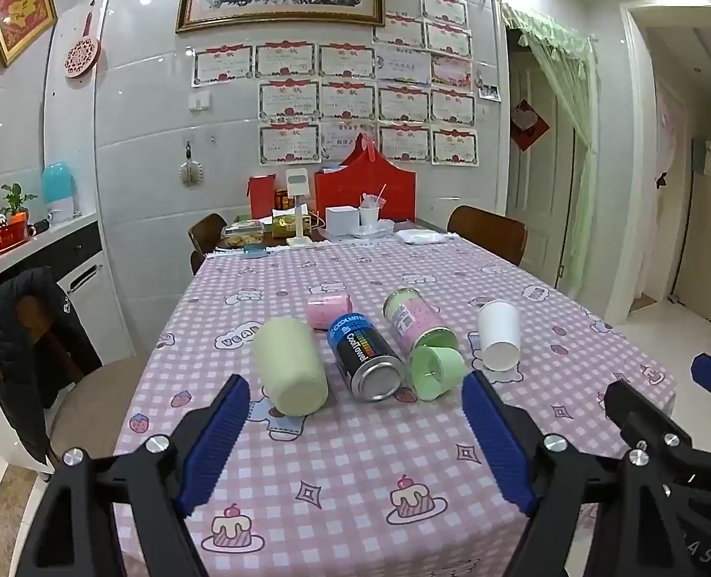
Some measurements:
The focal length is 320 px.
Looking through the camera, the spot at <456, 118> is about 1.429m away.
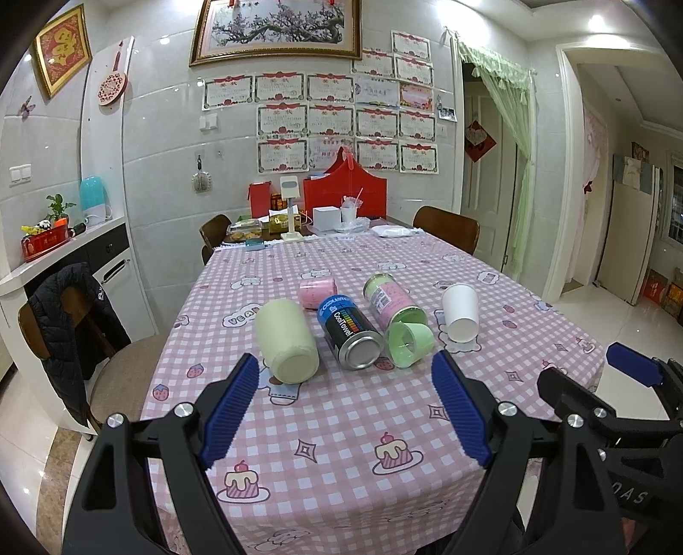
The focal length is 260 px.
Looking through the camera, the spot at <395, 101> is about 1.292m away.
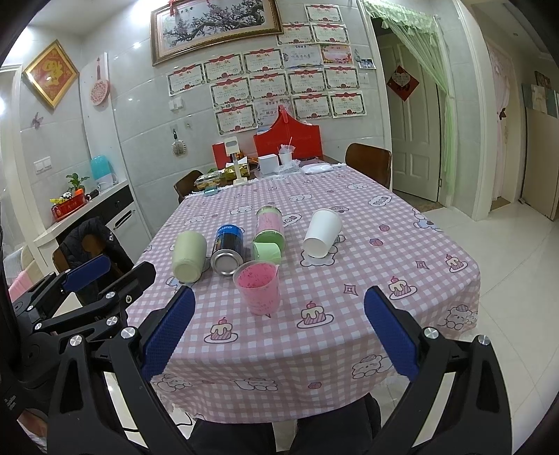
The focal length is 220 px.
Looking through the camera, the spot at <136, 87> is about 1.092m away.
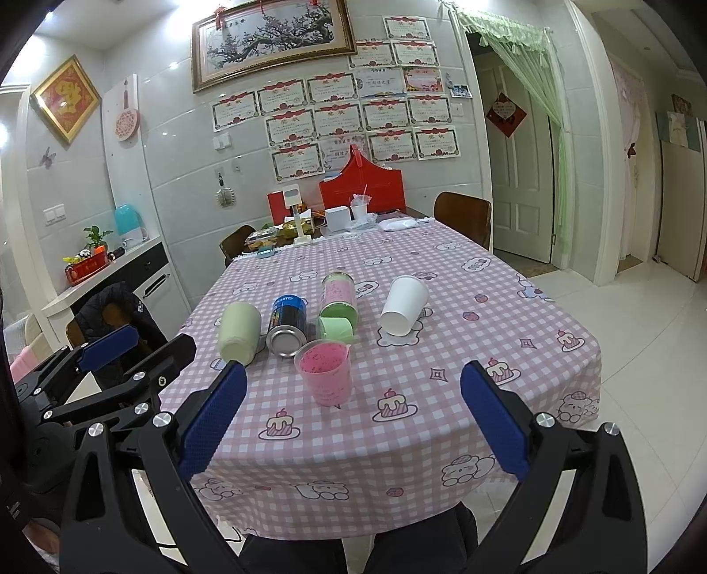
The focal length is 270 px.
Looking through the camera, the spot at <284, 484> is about 0.299m away.
